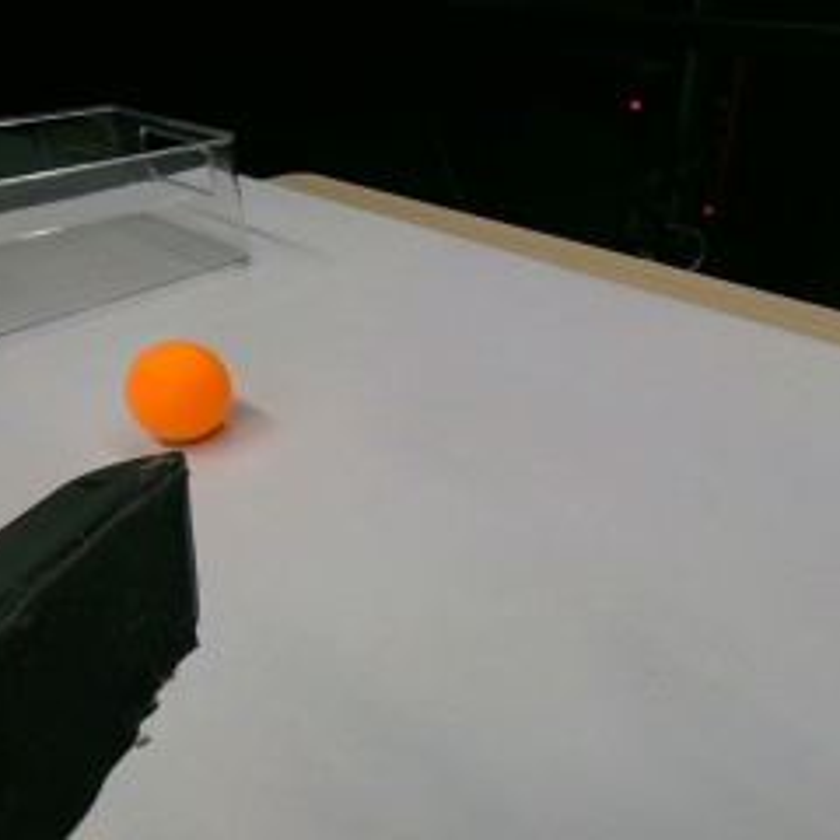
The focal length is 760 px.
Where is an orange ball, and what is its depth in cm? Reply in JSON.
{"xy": [176, 383], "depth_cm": 29.2}
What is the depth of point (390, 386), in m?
0.356
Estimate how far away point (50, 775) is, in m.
0.060
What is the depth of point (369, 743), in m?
0.198
